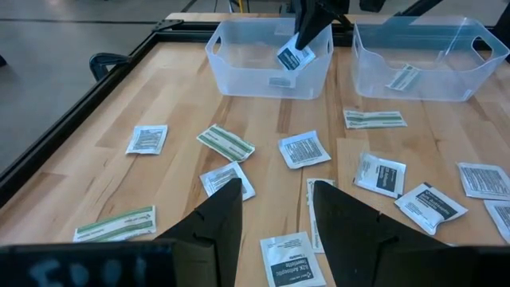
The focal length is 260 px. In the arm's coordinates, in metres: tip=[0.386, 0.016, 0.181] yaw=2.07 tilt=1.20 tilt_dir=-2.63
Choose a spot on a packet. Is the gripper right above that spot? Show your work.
Packet: at (431, 208)
Spot straight below the gripper: below the picture
Offset right in the picture ≈ 0.175 m
Offset up in the picture ≈ 0.096 m
Picture right, in the arm's axes = (cos(yaw), sin(yaw)) = (cos(2.07), sin(2.07)) = (-0.479, 0.878)
Picture up, in the arm's axes = (-sin(yaw), cos(yaw)) = (-0.878, -0.479)
Move = offset right * picture right + offset up * picture up = 0.175 * (-0.479, 0.878) + 0.096 * (-0.878, -0.479) = (-0.168, 0.108) m
Goal = tip + move = (0.386, 0.016) + (-0.168, 0.108) = (0.218, 0.124) m
Length of the move = sqrt((-0.168)^2 + 0.108^2) = 0.200 m
Lined up (within 0.02 m)? 0.200 >= 0.02, so no
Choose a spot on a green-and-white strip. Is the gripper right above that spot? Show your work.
Green-and-white strip: at (131, 224)
Spot straight below the gripper: below the picture
Offset right in the picture ≈ -0.157 m
Offset up in the picture ≈ 0.089 m
Picture right, in the arm's axes = (cos(yaw), sin(yaw)) = (cos(2.07), sin(2.07)) = (-0.479, 0.878)
Picture up, in the arm's axes = (-sin(yaw), cos(yaw)) = (-0.878, -0.479)
Move = offset right * picture right + offset up * picture up = -0.157 * (-0.479, 0.878) + 0.089 * (-0.878, -0.479) = (-0.003, -0.180) m
Goal = tip + move = (0.386, 0.016) + (-0.003, -0.180) = (0.383, -0.164) m
Length of the move = sqrt((-0.003)^2 + (-0.180)^2) = 0.180 m
Lined up (within 0.02 m)? 0.180 >= 0.02, so no
